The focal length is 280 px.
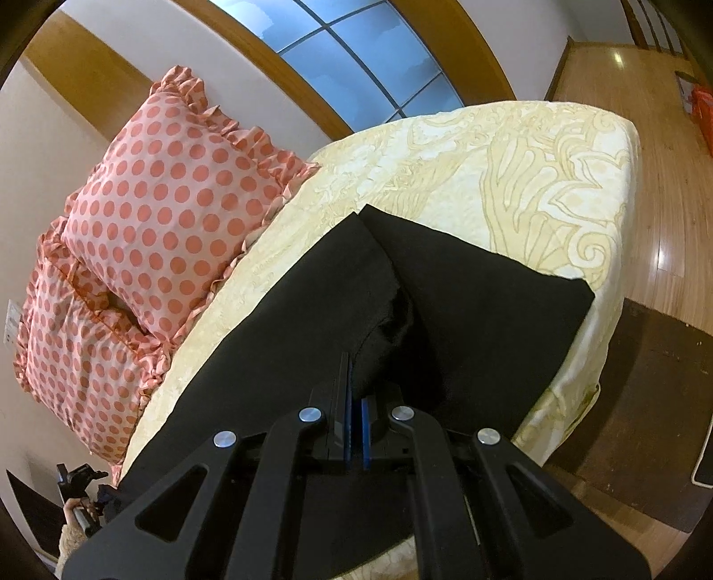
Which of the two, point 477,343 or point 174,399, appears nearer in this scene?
point 477,343

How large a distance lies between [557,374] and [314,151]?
68.4cm

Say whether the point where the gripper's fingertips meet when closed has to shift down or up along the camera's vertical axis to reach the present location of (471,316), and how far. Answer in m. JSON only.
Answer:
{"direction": "up", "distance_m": 0.025}

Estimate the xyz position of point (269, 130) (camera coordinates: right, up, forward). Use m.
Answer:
(-0.201, 0.373, 0.542)

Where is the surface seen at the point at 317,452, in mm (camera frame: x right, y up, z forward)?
(-11, -45, 67)

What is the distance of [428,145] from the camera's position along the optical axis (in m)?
0.229

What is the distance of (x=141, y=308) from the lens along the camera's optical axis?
15.33 inches

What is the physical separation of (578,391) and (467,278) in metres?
0.073

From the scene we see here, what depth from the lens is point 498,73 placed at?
2.910ft

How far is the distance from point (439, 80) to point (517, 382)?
1529 millimetres

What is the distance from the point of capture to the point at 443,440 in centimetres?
6.4

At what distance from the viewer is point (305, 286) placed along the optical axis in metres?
0.185

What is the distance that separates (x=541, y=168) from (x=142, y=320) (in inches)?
23.89

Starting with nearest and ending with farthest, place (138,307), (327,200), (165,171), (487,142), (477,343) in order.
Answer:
1. (477,343)
2. (487,142)
3. (327,200)
4. (165,171)
5. (138,307)

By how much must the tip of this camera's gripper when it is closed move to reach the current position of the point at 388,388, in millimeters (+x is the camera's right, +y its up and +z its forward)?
(10, 2, -35)

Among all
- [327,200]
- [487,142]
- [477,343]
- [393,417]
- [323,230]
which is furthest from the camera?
[327,200]

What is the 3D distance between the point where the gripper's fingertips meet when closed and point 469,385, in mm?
54

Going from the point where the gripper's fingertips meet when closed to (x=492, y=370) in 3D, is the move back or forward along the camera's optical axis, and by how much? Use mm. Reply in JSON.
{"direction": "back", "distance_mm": 35}

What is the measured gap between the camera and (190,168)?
352 millimetres

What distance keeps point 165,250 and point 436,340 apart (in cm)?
42.6

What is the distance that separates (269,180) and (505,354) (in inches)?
17.58

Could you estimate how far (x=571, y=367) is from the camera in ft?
0.250

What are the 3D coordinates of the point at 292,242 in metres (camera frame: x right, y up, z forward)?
(-0.069, 0.053, 0.296)

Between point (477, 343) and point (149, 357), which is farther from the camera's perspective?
point (149, 357)

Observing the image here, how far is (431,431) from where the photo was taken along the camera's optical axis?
0.224ft

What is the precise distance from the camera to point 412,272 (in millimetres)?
149

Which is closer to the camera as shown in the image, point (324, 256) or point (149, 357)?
point (324, 256)
